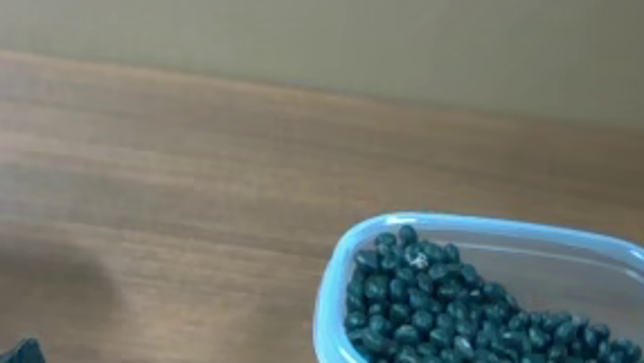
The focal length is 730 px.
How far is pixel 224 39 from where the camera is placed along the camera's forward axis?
626mm

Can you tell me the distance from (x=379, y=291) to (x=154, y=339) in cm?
12.9

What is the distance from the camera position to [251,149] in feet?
1.746

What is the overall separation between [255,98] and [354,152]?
112 millimetres

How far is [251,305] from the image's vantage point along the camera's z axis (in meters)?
0.392

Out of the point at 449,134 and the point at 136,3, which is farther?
the point at 136,3

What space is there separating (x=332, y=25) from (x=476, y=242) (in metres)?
0.321

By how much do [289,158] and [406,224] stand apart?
0.668 ft

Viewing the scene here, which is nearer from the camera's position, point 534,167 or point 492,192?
point 492,192

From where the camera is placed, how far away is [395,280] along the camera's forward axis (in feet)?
0.996

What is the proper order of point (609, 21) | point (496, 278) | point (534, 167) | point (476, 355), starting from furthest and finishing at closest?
point (609, 21) → point (534, 167) → point (496, 278) → point (476, 355)

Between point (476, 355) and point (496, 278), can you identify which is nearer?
point (476, 355)

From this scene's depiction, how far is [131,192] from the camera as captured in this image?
473 mm

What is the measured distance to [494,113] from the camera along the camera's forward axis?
0.626 metres

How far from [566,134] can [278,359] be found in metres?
0.355

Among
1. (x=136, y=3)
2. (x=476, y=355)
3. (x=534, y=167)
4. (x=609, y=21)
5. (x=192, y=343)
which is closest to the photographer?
(x=476, y=355)

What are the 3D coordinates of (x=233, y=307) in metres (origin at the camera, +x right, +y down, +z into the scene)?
(-0.044, 0.064, 0.389)

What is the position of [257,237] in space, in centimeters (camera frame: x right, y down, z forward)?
(-3.6, 3.3, 44.3)

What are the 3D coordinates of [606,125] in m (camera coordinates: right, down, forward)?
(0.255, -0.050, 0.627)

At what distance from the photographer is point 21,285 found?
1.284ft

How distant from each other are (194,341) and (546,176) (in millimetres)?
296

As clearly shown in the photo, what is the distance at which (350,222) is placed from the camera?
18.32 inches

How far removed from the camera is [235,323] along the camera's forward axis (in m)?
0.380
